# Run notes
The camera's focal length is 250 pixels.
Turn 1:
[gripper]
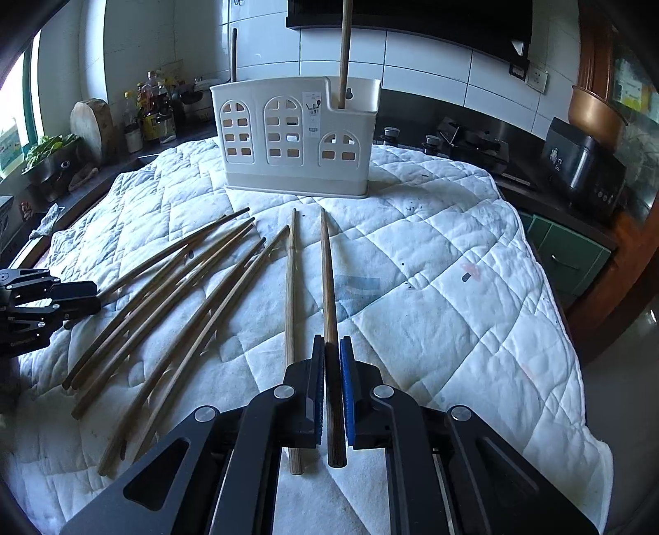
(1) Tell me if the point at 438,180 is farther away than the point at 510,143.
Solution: No.
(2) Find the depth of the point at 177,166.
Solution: From where the picture was taken, the point at 177,166 is about 38.7 centimeters away.
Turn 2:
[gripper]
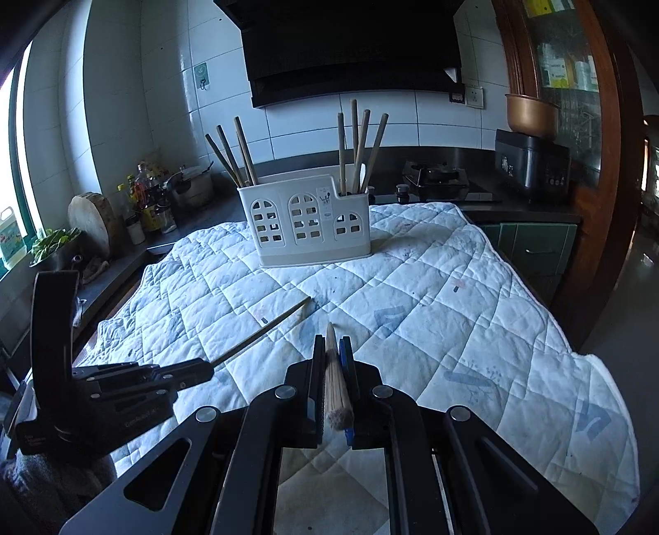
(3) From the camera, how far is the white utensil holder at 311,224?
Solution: The white utensil holder at 311,224 appears at a camera distance of 37.9 centimeters.
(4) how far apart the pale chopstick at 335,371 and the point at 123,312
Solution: Straight-line distance, the pale chopstick at 335,371 to the point at 123,312: 49.0 centimeters.
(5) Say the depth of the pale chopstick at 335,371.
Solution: The pale chopstick at 335,371 appears at a camera distance of 9.4 centimeters.
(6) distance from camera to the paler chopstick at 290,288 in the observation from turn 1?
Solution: The z-distance from the camera to the paler chopstick at 290,288 in the observation from turn 1 is 18.8 centimeters.
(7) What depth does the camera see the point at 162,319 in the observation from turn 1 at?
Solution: The point at 162,319 in the observation from turn 1 is at a depth of 16.4 centimeters.
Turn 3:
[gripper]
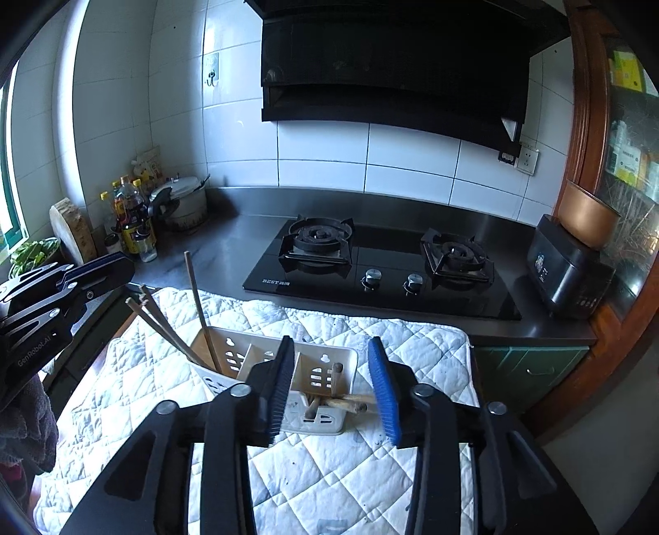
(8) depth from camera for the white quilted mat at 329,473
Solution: Along the camera's viewing axis, the white quilted mat at 329,473 is 27.1 centimeters out.
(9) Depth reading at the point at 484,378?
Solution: Along the camera's viewing axis, the point at 484,378 is 58.6 centimeters out.
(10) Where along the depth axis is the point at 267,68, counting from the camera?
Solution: The camera sees the point at 267,68 at a depth of 58.3 centimeters.
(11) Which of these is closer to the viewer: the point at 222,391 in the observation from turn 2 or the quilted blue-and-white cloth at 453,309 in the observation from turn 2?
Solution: Looking at the point at 222,391 in the observation from turn 2 and the quilted blue-and-white cloth at 453,309 in the observation from turn 2, what sits nearer the lens is the point at 222,391 in the observation from turn 2.
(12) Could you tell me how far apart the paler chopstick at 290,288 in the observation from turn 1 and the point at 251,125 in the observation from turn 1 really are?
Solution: The estimated distance from the point at 251,125 in the observation from turn 1 to the paler chopstick at 290,288 in the observation from turn 1 is 19.7 centimeters.
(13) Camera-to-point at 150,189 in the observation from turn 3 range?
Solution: From the look of it, the point at 150,189 in the observation from turn 3 is 83.6 centimeters from the camera.
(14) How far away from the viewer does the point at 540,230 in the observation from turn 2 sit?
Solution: The point at 540,230 in the observation from turn 2 sits 59.1 centimeters from the camera.
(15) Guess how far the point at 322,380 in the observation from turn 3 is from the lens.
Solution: Relative to the camera, the point at 322,380 in the observation from turn 3 sits at a depth of 31.4 centimeters.
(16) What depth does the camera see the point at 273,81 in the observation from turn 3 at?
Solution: Looking through the camera, the point at 273,81 in the observation from turn 3 is about 61.4 centimeters away.
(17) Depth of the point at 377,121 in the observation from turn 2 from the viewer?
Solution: From the lens, the point at 377,121 in the observation from turn 2 is about 92.7 centimeters away.
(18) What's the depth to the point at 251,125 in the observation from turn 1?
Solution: The point at 251,125 in the observation from turn 1 has a depth from the camera of 23.9 centimeters.
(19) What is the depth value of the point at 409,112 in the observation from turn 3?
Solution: From where the picture was taken, the point at 409,112 in the observation from turn 3 is about 64.0 centimeters away.
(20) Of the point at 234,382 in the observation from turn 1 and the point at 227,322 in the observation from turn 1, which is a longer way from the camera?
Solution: Of the point at 234,382 in the observation from turn 1 and the point at 227,322 in the observation from turn 1, the one sitting further away is the point at 227,322 in the observation from turn 1.
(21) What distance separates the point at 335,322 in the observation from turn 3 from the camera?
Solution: The distance between the lens and the point at 335,322 in the observation from turn 3 is 49.9 centimeters.
